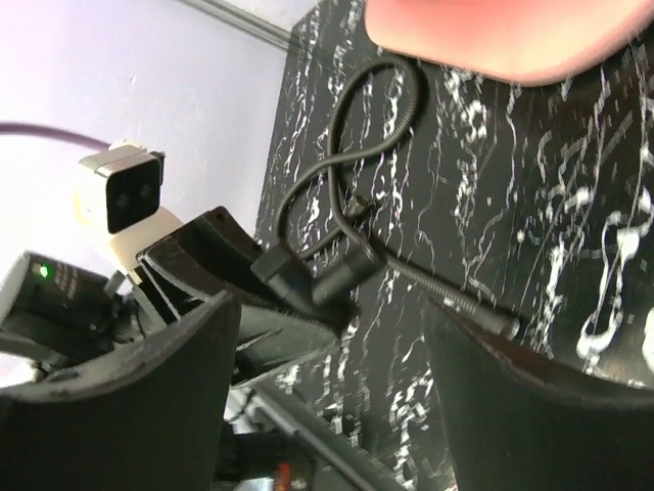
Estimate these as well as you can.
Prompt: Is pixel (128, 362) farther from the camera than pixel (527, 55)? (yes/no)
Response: No.

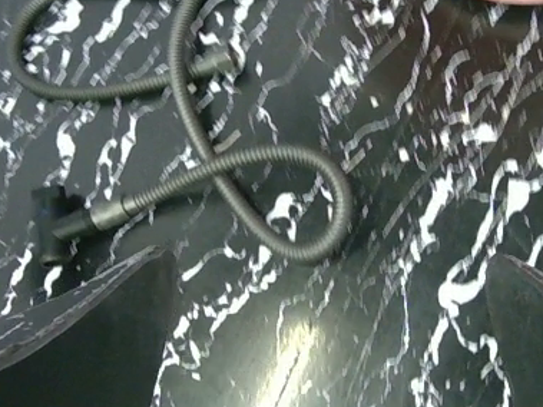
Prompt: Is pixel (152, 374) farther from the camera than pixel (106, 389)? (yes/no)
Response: Yes.

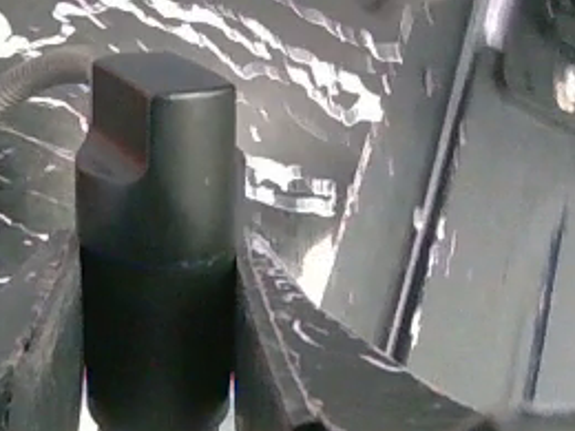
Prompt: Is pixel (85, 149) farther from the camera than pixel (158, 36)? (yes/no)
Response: No.

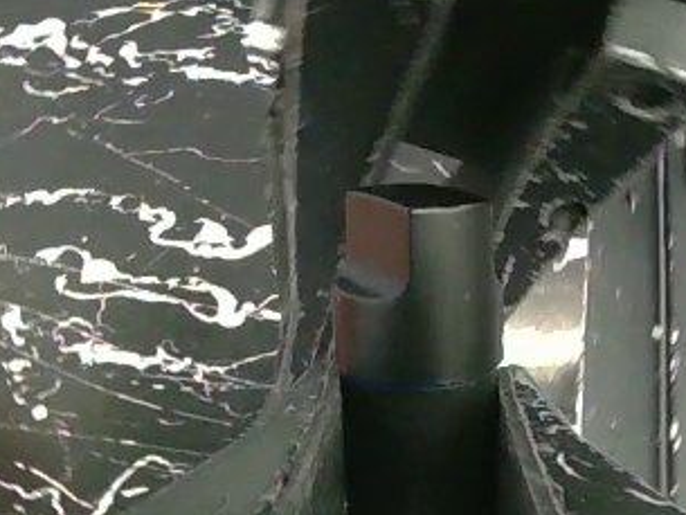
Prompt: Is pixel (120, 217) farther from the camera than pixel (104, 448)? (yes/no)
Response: Yes.

